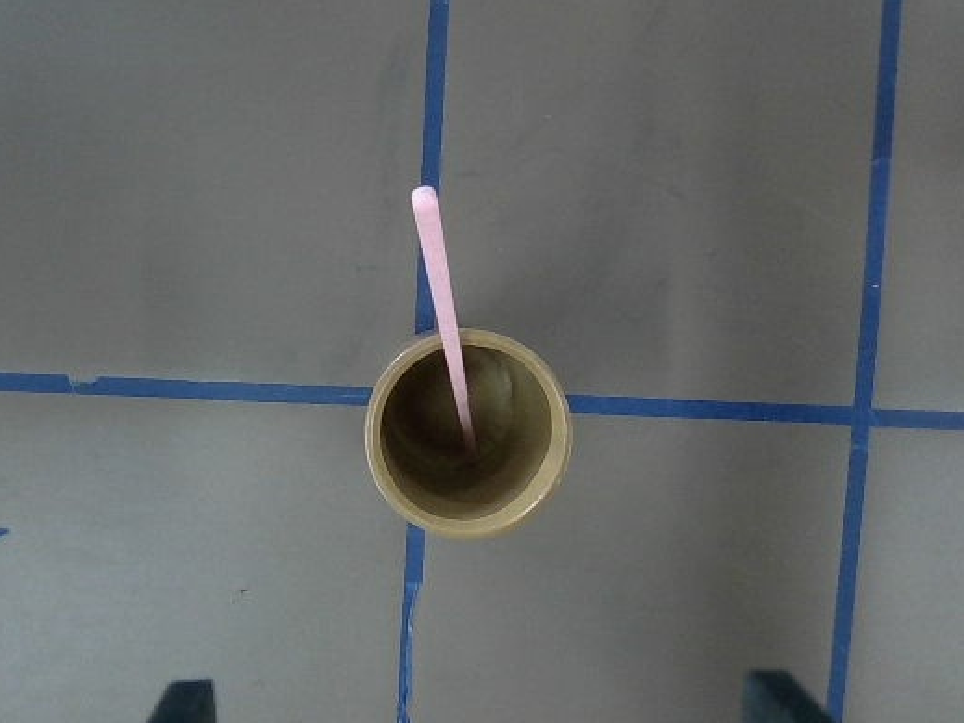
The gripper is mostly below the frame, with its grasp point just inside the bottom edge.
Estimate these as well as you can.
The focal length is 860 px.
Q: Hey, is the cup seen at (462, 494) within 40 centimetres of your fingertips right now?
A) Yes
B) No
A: A)
